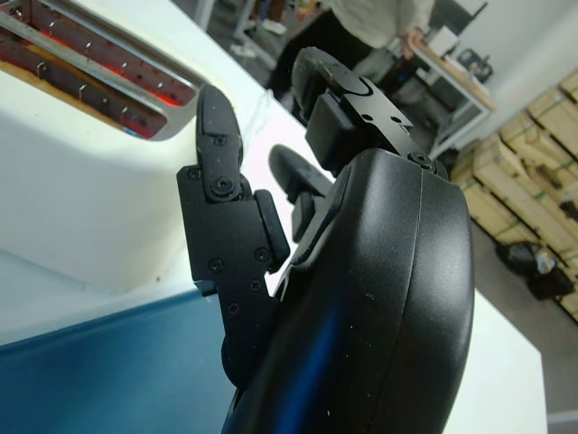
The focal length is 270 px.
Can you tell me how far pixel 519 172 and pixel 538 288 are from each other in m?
1.065

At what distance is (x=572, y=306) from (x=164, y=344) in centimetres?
371.5

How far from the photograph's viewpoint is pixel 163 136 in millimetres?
142

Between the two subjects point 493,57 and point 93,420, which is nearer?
point 93,420

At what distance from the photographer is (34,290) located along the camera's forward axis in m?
0.204

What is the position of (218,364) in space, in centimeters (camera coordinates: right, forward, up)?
(-5.5, 23.5, -13.1)

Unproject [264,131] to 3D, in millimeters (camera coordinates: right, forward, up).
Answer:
(-30, 466, 140)

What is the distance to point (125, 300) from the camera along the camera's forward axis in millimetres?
230

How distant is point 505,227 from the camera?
2483 millimetres

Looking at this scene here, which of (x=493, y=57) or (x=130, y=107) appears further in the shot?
(x=493, y=57)

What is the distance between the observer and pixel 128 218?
15.5 cm

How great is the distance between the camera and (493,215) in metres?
2.482

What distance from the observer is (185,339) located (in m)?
0.233

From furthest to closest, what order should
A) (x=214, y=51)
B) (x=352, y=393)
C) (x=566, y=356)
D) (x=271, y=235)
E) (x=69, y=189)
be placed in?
(x=566, y=356), (x=214, y=51), (x=69, y=189), (x=271, y=235), (x=352, y=393)

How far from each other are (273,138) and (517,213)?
9.499 feet

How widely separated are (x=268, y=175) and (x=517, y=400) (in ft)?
1.688

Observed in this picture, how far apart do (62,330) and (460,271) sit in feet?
0.823

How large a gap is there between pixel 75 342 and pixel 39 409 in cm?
4.4

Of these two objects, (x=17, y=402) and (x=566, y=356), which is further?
(x=566, y=356)

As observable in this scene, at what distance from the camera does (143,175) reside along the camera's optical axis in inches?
5.25

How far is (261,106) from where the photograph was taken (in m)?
0.504

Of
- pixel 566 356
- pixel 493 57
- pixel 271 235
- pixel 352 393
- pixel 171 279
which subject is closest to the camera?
pixel 352 393

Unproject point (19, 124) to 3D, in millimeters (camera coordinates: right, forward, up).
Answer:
(-113, 115, 38)
